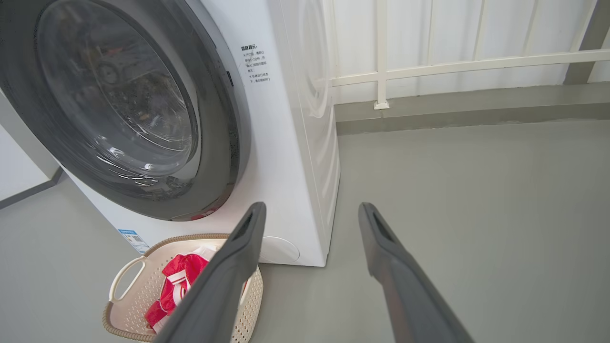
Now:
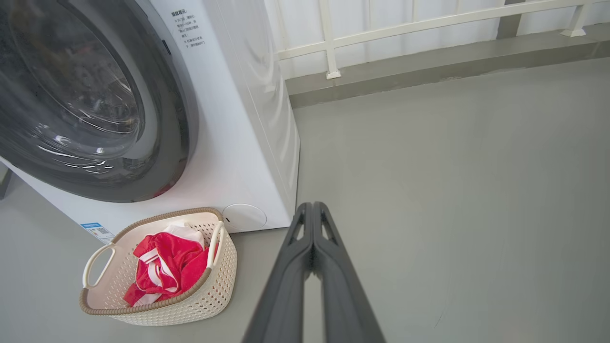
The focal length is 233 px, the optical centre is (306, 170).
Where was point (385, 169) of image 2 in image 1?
[433, 218]
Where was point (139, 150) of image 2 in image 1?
[186, 172]
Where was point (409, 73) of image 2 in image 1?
[464, 112]
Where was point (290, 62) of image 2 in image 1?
[338, 89]
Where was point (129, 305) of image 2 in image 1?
[149, 324]
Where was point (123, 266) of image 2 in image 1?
[150, 281]
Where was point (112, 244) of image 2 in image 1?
[144, 257]
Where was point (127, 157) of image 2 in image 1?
[173, 176]
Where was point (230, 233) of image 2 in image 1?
[259, 263]
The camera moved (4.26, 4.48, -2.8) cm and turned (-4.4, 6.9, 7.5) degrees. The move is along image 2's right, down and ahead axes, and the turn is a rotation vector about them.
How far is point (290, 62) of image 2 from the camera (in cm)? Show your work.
Match in image 1: (338, 89)
Lens distortion: small
With the camera's turn undone = (338, 89) rotated by (4.4, -6.9, -7.5) degrees = (298, 67)
Disparity in x = 298 − 290 = 8 px, too small to triangulate
Depth ≈ 124.4 cm
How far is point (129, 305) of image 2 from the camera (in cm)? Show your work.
Match in image 1: (149, 324)
Lens distortion: too large to triangulate
Depth ≈ 51.7 cm
